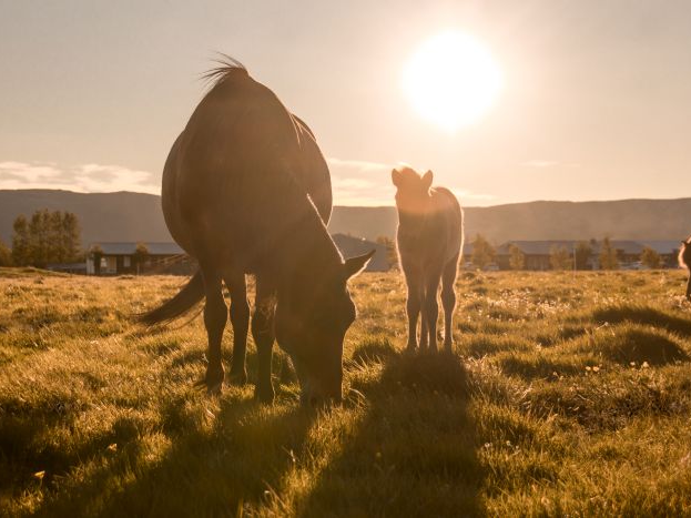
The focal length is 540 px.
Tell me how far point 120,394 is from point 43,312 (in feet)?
24.0

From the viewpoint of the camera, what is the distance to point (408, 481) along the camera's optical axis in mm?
3134

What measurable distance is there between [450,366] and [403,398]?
1.14 meters

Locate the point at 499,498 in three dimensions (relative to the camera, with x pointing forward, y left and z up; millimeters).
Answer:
(2919, -834, -1295)

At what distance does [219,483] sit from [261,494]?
0.88 feet

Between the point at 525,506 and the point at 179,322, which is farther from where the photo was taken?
the point at 179,322

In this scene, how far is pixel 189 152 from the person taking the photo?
577 centimetres

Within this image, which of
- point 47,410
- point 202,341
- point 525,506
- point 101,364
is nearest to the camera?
point 525,506

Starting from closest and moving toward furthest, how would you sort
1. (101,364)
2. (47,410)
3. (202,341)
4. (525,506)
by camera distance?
1. (525,506)
2. (47,410)
3. (101,364)
4. (202,341)

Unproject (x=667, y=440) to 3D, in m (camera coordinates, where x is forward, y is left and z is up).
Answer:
(3.91, -2.33, -1.32)

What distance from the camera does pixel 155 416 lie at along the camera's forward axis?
4.54 metres

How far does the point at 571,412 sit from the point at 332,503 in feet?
9.67

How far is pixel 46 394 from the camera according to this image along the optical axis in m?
5.24

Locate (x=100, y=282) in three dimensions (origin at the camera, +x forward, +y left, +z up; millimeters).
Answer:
(28336, 12840, -1217)

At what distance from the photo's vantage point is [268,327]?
5237 mm

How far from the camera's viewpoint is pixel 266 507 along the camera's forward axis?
281 centimetres

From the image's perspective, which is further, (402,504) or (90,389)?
(90,389)

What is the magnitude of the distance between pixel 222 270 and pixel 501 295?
38.4ft

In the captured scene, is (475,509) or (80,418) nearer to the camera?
(475,509)

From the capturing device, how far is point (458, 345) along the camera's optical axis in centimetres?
821

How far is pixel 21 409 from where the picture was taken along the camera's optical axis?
502cm

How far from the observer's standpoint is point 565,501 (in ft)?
9.22

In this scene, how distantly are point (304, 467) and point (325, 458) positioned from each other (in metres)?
0.15
